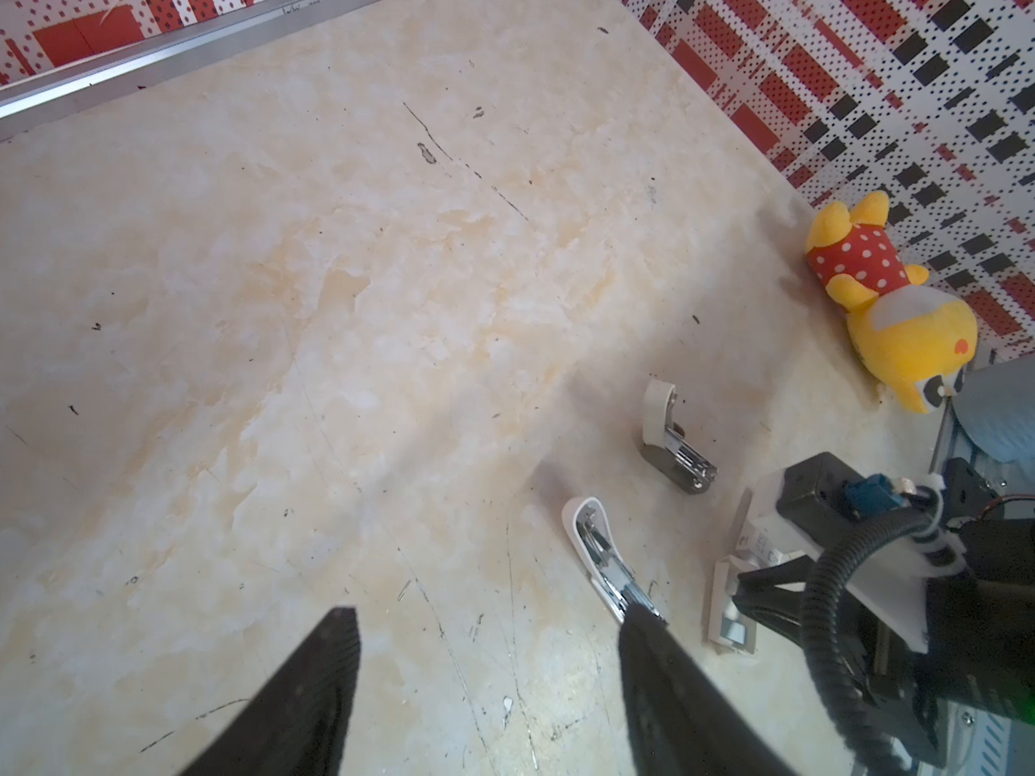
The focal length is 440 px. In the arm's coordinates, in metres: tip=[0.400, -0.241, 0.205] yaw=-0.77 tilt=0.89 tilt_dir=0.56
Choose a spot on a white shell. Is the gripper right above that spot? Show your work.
White shell: at (593, 544)
Going straight down, the gripper lands at: (394, 597)
Offset right in the image ~ 0.130 m
Offset up in the image ~ 0.028 m
Image right, in the arm's axes = (cos(yaw), sin(yaw)) = (cos(-0.77), sin(-0.77)) = (0.718, -0.696)
Image up, in the arm's axes = (-sin(yaw), cos(yaw)) = (0.696, 0.718)
Move = offset right * image right + offset up * image up = 0.130 * (0.718, -0.696) + 0.028 * (0.696, 0.718) = (0.113, -0.070) m
New position = tip + move = (0.400, -0.241) + (0.113, -0.070) = (0.513, -0.311) m
Distance to move = sqrt(0.113**2 + (-0.070)**2) = 0.133 m
Lined up (within 0.02 m)? 0.133 >= 0.02, so no
